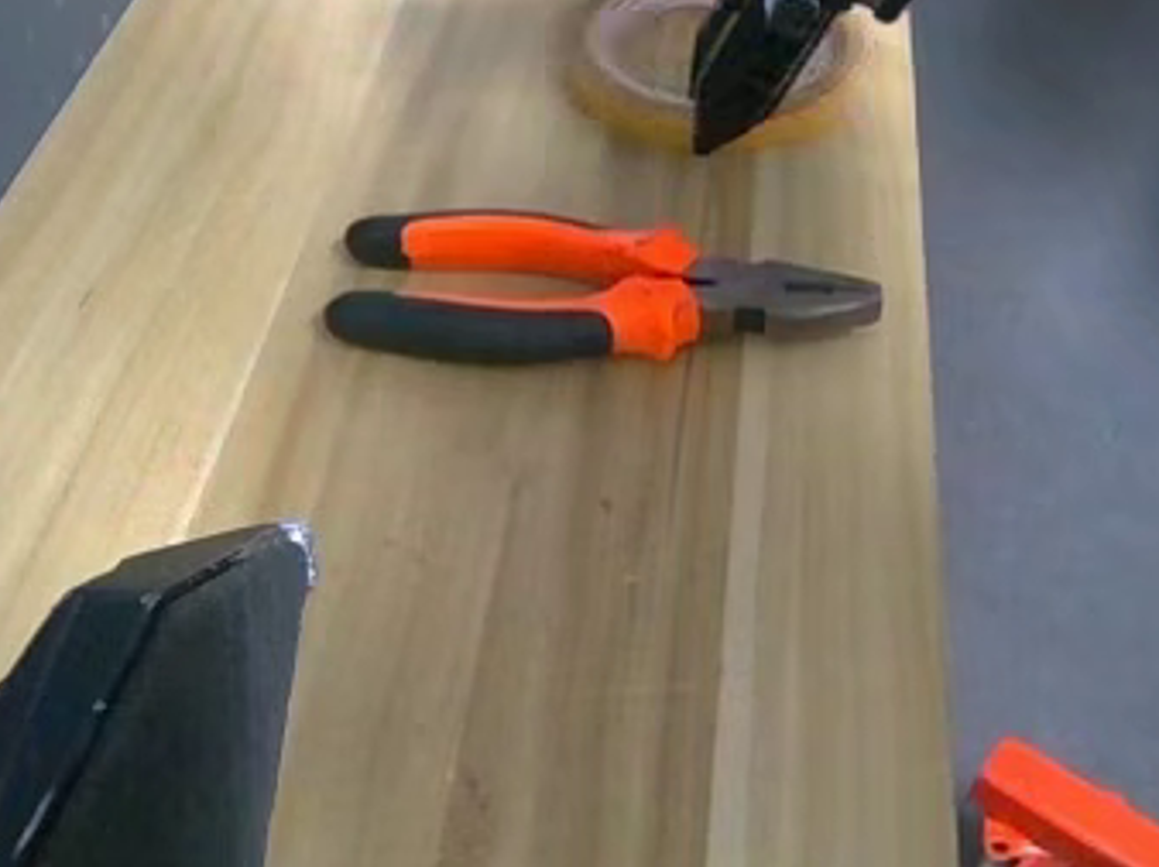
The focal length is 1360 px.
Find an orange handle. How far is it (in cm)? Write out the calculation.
Location: (444, 241)
Edges: (351, 231), (693, 258)
Span in pixels = √((693 − 351)² + (258 − 231)²) = 343 px
True span ≈ 10.1 cm
Depth = focal length × true span / span in pixels = 1360 × 10.1 / 343 = 40.0 cm
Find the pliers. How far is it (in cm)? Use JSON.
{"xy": [666, 296], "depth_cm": 38.2}
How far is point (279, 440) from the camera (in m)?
0.362
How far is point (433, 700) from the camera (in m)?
0.313
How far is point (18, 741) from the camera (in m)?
0.068
